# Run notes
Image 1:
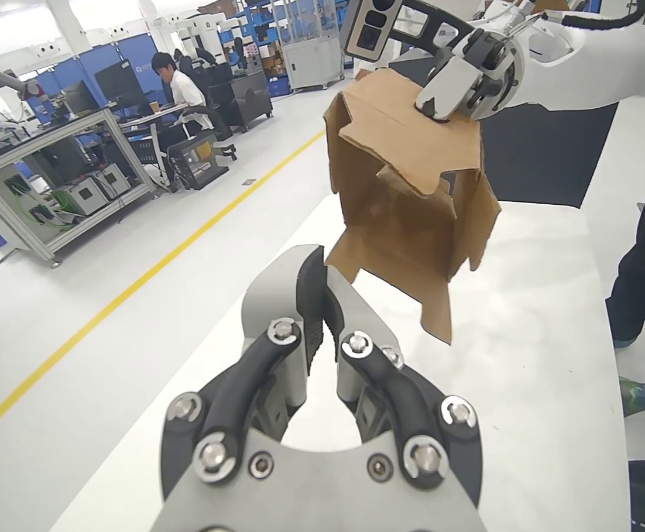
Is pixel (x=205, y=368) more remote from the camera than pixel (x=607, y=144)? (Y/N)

N.

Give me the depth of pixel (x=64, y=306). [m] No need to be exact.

1.8 m.

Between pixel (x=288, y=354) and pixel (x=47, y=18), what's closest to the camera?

Pixel (x=288, y=354).

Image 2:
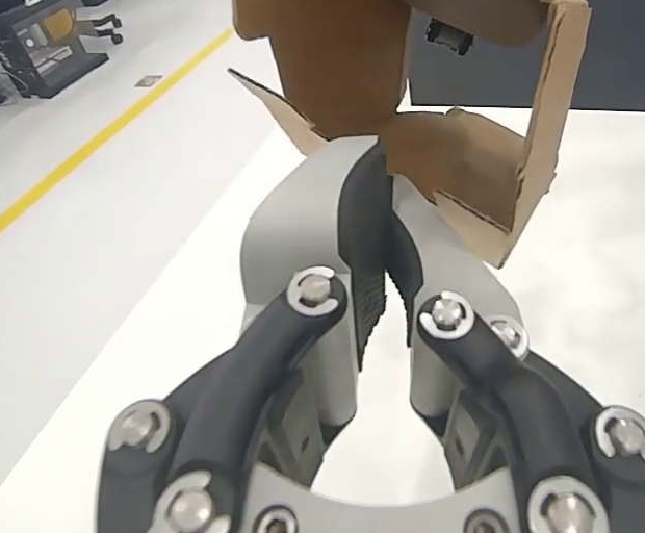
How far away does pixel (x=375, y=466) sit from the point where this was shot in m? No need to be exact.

0.4 m.

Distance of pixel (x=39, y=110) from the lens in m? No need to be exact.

2.6 m.

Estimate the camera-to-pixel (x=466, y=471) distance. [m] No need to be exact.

0.1 m.

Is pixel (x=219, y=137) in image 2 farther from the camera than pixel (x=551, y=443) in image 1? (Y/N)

Y.

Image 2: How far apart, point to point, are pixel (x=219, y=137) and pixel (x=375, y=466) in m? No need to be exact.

1.9 m.

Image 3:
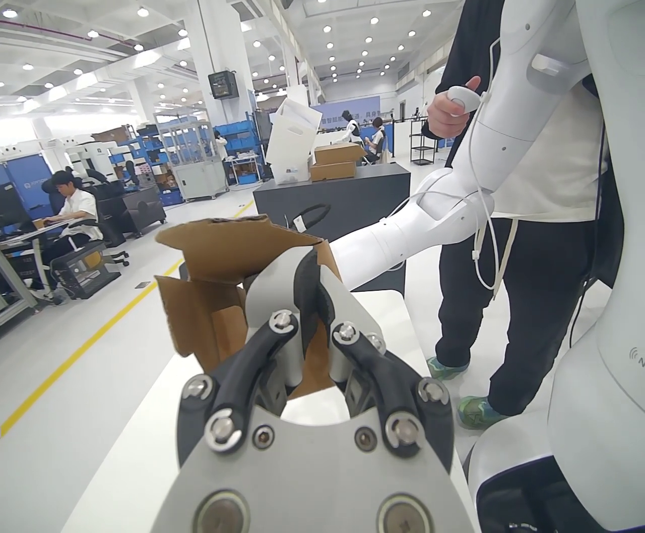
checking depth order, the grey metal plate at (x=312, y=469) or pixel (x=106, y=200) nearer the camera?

The grey metal plate at (x=312, y=469).

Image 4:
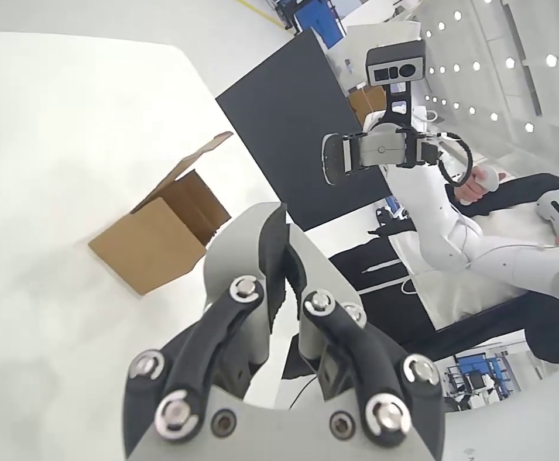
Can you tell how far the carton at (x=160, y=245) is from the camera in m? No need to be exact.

0.3 m.

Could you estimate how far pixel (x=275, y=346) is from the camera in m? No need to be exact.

0.5 m.

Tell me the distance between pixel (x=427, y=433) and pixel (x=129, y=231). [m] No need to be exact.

0.3 m.

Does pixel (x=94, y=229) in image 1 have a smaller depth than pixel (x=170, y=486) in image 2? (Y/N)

N.

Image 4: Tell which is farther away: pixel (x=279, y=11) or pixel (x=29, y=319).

Pixel (x=279, y=11).

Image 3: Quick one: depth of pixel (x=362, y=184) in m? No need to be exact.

1.1 m.

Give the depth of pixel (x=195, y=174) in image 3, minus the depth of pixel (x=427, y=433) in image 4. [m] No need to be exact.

5.4 m.

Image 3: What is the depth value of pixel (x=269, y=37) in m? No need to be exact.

6.2 m.

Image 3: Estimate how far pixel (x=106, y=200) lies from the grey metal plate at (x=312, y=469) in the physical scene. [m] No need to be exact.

4.6 m.

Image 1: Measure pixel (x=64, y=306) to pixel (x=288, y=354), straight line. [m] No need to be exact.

2.5 m.

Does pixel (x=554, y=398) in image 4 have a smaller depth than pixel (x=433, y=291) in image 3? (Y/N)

Y.

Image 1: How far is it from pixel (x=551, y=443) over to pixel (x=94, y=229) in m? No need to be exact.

3.5 m.

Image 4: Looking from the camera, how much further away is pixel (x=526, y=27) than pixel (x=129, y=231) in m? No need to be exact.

4.4 m.

